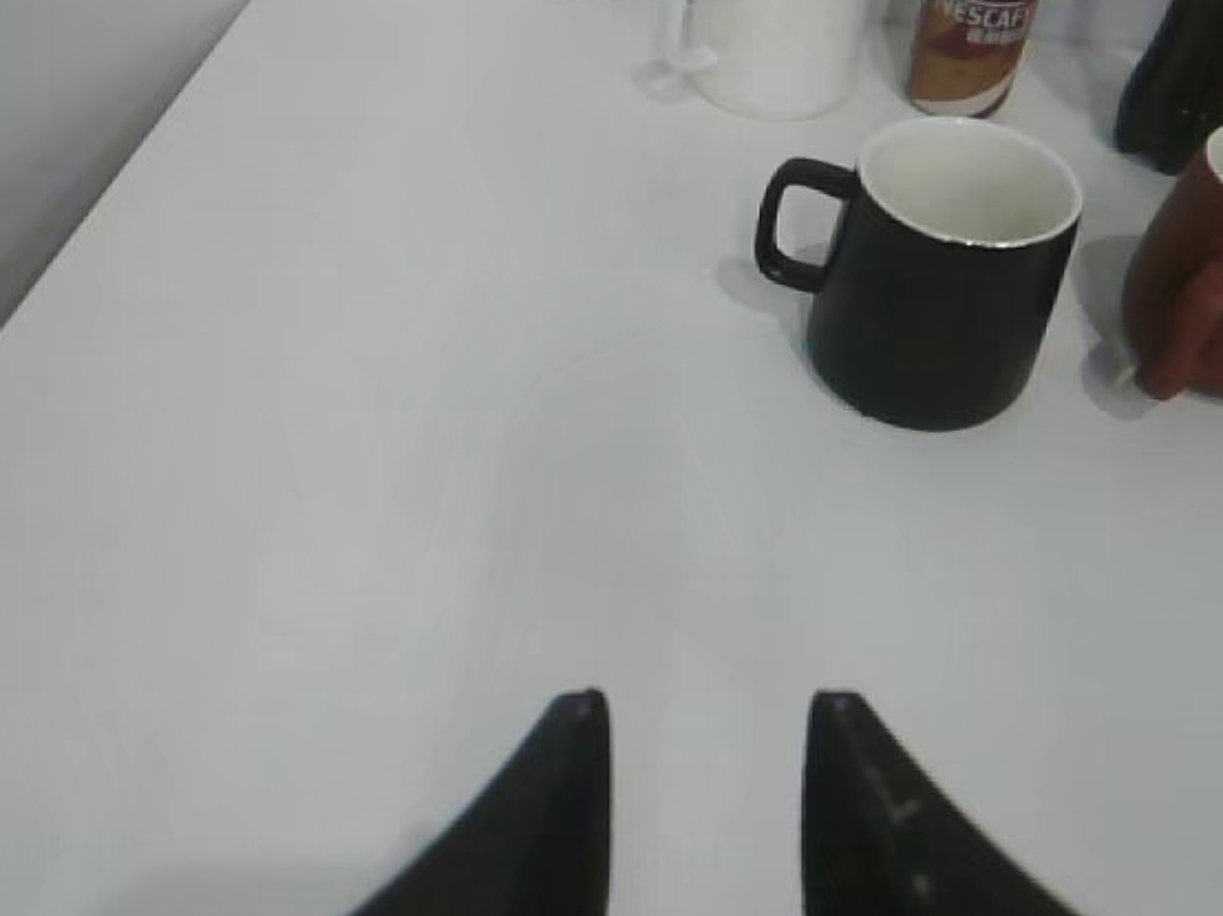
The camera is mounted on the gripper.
Measured across, the black cup comes to 4.5 inches.
The distance from the camera to the black cup is 14.7 inches.
